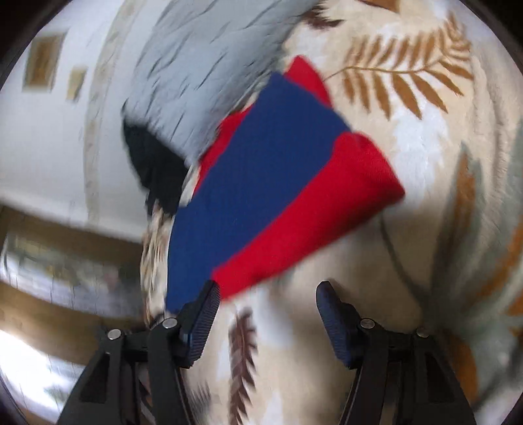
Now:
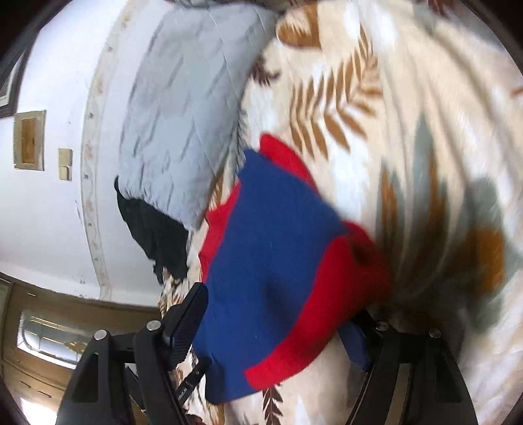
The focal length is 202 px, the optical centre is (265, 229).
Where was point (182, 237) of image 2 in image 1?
[181, 174]
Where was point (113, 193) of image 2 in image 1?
[119, 117]
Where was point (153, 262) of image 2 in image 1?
[146, 193]
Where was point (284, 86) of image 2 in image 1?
[344, 35]
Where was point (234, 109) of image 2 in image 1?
[275, 47]
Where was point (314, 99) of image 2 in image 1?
[380, 54]
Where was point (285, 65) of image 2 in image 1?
[349, 16]
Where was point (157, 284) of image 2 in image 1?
[144, 215]
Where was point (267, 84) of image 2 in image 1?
[322, 30]
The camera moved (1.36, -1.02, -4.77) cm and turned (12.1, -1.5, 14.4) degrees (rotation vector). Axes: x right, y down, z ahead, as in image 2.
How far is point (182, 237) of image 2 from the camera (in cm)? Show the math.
Match in image 1: (181, 174)
Lens distortion: too large to triangulate
Depth ~ 64.2 cm
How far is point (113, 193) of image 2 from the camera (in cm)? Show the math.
Match in image 1: (119, 117)
Lens distortion: too large to triangulate
Depth ~ 76.2 cm
